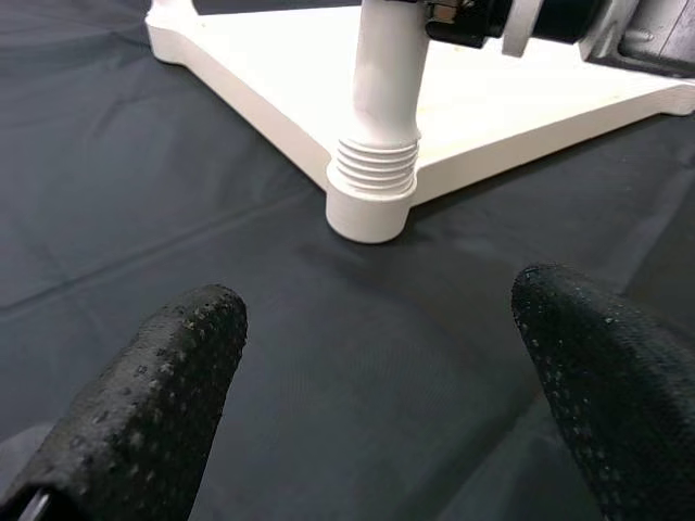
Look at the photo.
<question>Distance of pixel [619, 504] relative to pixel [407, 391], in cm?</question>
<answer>about 14.0 centimeters</answer>
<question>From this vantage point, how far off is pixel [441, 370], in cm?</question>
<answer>about 21.3 centimeters</answer>
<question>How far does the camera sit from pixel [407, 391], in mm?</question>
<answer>about 203 millimeters</answer>
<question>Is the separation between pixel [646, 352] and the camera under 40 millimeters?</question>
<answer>no</answer>
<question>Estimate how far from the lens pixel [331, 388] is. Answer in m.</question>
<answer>about 0.201 meters</answer>
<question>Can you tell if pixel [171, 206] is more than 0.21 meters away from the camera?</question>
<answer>yes</answer>
